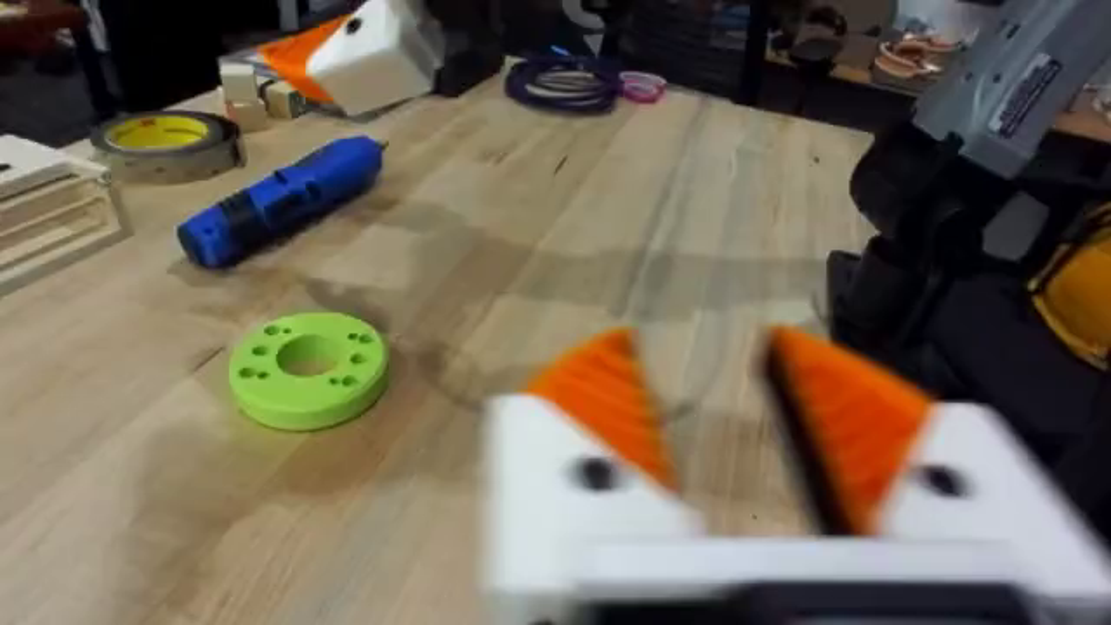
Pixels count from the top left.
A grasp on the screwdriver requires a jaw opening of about 47 millimetres.
